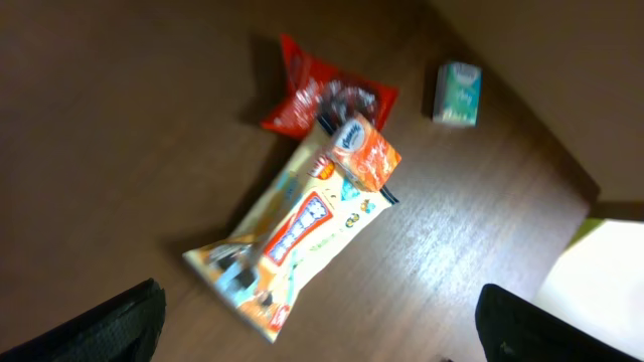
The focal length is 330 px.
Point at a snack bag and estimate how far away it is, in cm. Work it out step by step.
Position in the image: (312, 211)
Endpoints: (225, 301), (347, 179)
Span in pixels = √((347 - 225)² + (301 - 179)²) = 173 px
True span ≈ 18.0 cm
Distance from the camera = focal length · true span / span in pixels = 330 · 18.0 / 173 = 34.3 cm
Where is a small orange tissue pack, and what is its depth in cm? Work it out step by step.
Position in the image: (360, 151)
Endpoints: (339, 129), (387, 180)
Span in pixels = √((387 - 339)² + (180 - 129)²) = 70 px
True span ≈ 7.7 cm
Distance from the camera = focal length · true span / span in pixels = 330 · 7.7 / 70 = 36.3 cm
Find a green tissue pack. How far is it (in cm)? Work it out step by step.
Position in the image: (459, 74)
Endpoints: (453, 124), (461, 63)
Span in pixels = √((461 - 453)² + (124 - 63)²) = 62 px
True span ≈ 8.1 cm
Distance from the camera = focal length · true span / span in pixels = 330 · 8.1 / 62 = 43.1 cm
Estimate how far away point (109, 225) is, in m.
0.344
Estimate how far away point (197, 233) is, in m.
0.365
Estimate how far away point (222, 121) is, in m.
0.375
